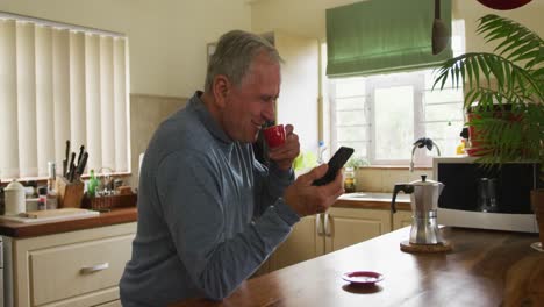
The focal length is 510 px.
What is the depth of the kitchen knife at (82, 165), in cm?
293.6
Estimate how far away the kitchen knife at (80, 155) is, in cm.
299.4
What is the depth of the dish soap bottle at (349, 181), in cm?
377.1
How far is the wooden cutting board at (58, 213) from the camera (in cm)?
260.4
